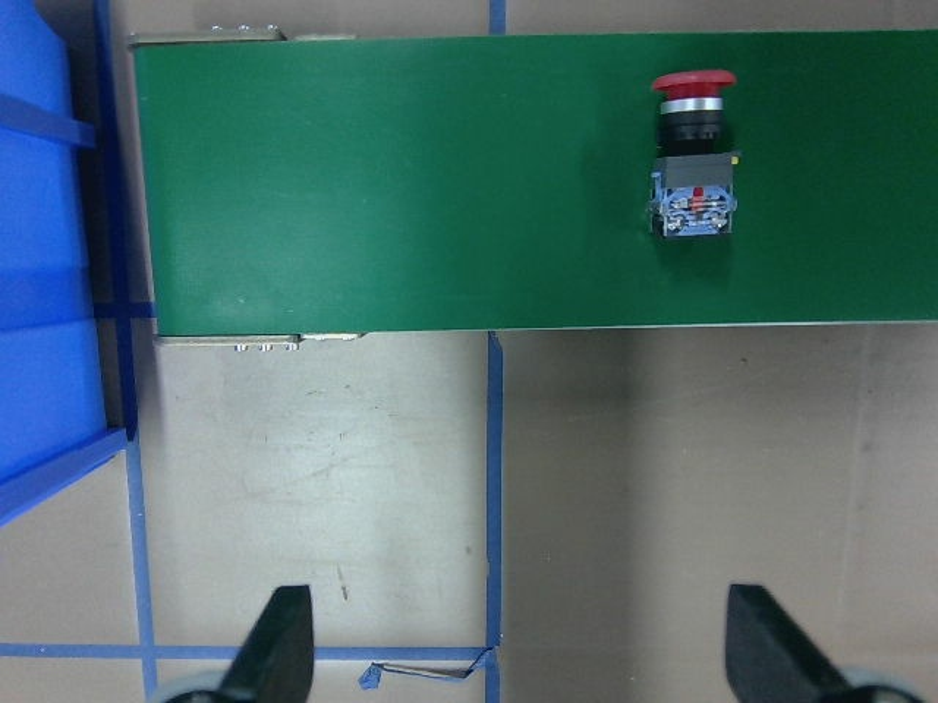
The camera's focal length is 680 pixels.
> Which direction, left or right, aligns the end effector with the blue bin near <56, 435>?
Left
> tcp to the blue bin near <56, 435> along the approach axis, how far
8.8 inches
